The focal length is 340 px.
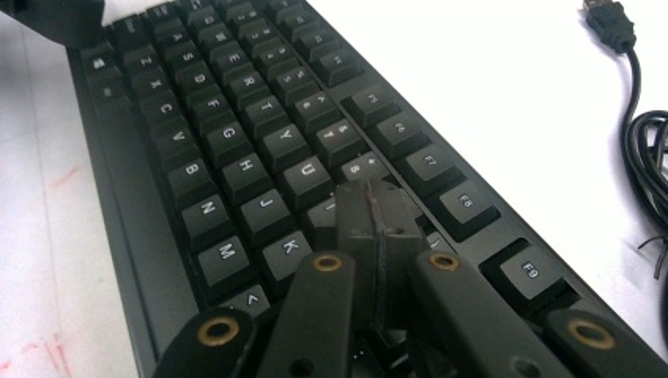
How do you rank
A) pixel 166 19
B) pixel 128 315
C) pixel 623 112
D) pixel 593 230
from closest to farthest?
pixel 128 315, pixel 593 230, pixel 623 112, pixel 166 19

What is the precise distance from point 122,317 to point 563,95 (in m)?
0.218

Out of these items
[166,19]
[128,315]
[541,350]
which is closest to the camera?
[541,350]

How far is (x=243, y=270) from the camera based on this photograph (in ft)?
0.356

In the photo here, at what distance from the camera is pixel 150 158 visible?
13.9cm

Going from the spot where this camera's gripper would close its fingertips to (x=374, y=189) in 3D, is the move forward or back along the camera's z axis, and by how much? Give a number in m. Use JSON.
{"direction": "back", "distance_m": 0.021}

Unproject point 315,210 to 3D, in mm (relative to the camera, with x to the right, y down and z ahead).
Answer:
(-6, 7, 116)

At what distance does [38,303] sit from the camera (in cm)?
12.6

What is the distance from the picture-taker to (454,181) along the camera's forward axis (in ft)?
0.396

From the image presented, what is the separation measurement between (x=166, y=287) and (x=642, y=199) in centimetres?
18.1

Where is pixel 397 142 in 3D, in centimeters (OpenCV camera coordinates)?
(2.4, -1.7, 12.9)

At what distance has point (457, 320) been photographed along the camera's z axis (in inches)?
2.08

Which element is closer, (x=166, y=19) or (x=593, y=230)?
(x=593, y=230)

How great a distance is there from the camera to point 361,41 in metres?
0.196

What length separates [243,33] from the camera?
0.174 meters

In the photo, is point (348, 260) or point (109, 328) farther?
point (109, 328)

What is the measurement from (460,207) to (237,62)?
0.119 meters

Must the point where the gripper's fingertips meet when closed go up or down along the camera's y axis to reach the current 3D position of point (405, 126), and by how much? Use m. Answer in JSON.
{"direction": "up", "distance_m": 0.030}

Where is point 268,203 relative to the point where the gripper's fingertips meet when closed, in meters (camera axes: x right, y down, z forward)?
(-0.031, -0.001, 0.007)

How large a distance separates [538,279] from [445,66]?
0.407 feet

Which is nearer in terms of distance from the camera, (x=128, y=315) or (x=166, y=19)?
(x=128, y=315)

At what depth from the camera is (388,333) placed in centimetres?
8.5

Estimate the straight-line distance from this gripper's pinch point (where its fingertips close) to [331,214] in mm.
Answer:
10

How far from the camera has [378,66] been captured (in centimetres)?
18.5

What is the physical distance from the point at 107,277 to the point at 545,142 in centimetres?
19.3

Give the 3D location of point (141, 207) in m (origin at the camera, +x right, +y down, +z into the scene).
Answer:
(-0.070, 0.007, 0.125)

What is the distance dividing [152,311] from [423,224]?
0.297 feet
